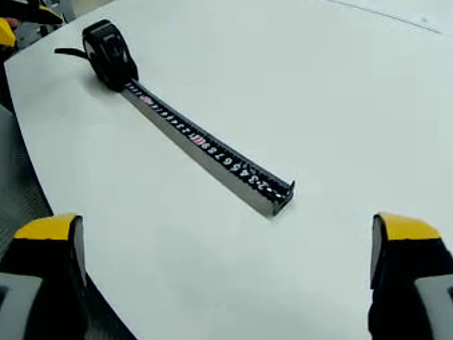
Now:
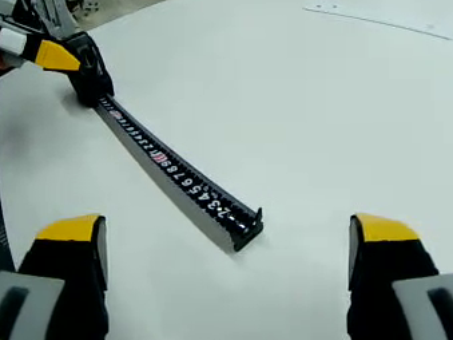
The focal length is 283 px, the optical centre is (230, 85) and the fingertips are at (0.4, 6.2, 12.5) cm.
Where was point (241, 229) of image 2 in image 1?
[278, 198]
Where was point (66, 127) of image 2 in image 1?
[93, 111]
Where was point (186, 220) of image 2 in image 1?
[230, 193]
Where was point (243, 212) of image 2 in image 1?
[278, 185]
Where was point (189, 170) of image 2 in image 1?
[227, 151]
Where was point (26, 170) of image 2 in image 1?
[60, 155]
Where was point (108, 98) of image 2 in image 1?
[134, 83]
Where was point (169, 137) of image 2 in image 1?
[199, 119]
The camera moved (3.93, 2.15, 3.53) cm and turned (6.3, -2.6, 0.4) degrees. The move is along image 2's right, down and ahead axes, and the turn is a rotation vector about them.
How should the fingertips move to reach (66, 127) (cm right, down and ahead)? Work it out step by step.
In image 1: (93, 111)
Lens distortion: too large to triangulate
Estimated depth ≈ 29.0 cm
Right of the camera ≈ -19.2 cm
Down from the camera ≈ 4.9 cm
From the fingertips = (right, down, depth) − fingertips = (-19.2, 4.9, 29.0) − (0.4, 6.2, 12.5) = (-19.6, -1.3, 16.5) cm
Between the fingers? no
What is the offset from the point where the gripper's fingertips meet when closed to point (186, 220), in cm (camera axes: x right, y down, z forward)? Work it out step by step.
In image 1: (230, 193)
Lens distortion: noticeable, but triangulation still works here
Without the rotation = (230, 193) rotated by (-6.3, 2.6, -0.4) degrees = (244, 230)
Disparity in x = 244 − 186 = 58 px
Pixels from centre = 244 − 230 = 14 px
Depth = (focal length × move right − pixels from centre × move ahead) / disparity = (283 × 3.93 − 14 × 3.53) / 58 = (1112.19 − 49.42) / 58 = 1062.77 / 58 = 18.3 cm
Right of the camera ≈ -3.1 cm
Down from the camera ≈ 9.5 cm
From the fingertips = (right, down, depth) − fingertips = (-3.1, 9.5, 18.3) − (0.4, 6.2, 12.5) = (-3.5, 3.3, 5.8) cm
Between the fingers? no
